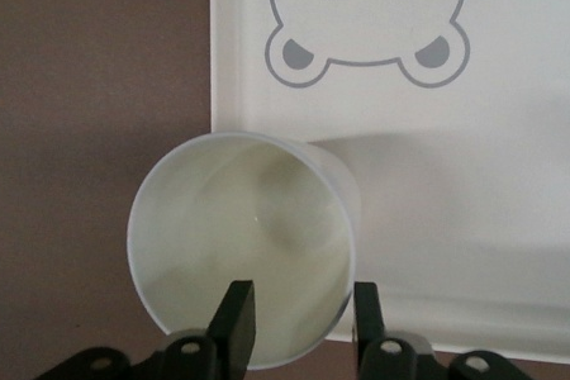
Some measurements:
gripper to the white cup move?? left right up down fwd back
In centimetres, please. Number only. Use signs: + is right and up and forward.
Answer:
-3, 3, 6
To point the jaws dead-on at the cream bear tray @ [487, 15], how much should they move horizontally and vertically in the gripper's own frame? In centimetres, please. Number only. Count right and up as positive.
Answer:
8, 11
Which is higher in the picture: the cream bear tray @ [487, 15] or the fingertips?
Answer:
the cream bear tray @ [487, 15]
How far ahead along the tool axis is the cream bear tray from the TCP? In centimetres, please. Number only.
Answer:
6
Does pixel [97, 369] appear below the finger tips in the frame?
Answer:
yes
